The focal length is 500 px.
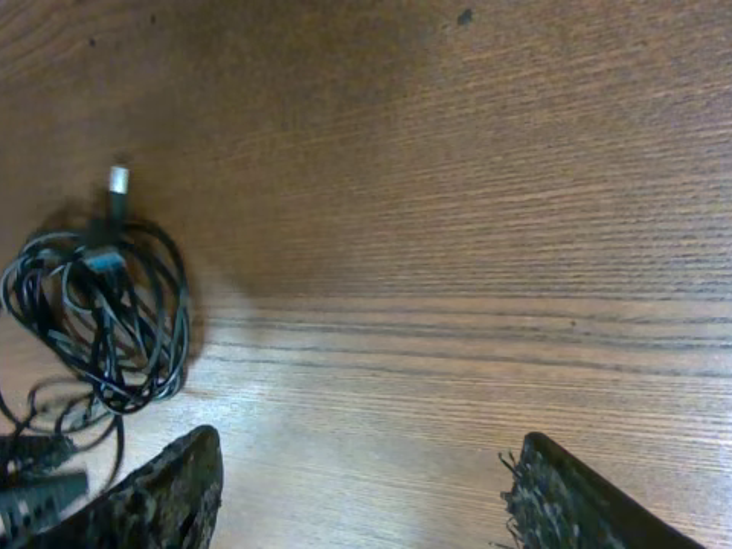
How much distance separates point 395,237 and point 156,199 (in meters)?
0.13

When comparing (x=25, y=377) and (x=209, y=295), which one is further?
(x=25, y=377)

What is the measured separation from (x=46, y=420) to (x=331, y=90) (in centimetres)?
36.2

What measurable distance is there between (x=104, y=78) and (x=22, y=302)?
16.2 centimetres

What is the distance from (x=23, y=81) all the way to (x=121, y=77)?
0.07 metres

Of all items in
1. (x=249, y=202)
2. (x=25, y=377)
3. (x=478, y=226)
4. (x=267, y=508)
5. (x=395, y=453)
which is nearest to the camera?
(x=478, y=226)

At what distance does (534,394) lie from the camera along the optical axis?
0.20 m

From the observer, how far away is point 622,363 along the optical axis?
0.572 ft

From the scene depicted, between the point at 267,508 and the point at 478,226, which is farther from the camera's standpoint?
the point at 267,508

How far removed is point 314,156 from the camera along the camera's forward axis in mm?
196

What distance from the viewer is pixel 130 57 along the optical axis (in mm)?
217

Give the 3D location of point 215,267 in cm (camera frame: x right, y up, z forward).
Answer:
(-7.4, 0.3, 24.4)

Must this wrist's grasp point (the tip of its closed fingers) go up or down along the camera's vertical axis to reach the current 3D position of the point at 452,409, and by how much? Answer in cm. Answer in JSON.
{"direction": "down", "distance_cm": 2.4}

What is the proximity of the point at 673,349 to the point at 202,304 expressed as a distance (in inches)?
8.32

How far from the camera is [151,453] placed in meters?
0.34

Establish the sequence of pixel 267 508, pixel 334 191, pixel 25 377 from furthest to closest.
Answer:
pixel 25 377 > pixel 267 508 > pixel 334 191

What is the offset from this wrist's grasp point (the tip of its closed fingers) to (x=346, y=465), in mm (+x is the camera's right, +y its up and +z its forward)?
(-11, -65, 163)

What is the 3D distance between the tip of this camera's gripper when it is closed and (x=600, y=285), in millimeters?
112

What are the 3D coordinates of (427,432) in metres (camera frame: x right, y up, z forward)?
(0.028, -0.072, 0.226)

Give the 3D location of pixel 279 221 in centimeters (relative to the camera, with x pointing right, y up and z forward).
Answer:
(-3.7, 2.3, 21.6)

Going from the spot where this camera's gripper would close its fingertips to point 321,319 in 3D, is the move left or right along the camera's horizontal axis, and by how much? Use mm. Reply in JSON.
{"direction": "left", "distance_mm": 22}

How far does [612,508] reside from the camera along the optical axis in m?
0.06

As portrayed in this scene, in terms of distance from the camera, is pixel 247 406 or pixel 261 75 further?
pixel 247 406

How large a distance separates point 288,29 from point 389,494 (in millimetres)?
219

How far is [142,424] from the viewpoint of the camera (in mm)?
330

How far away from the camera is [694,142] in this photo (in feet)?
0.46

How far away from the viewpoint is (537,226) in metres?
0.17
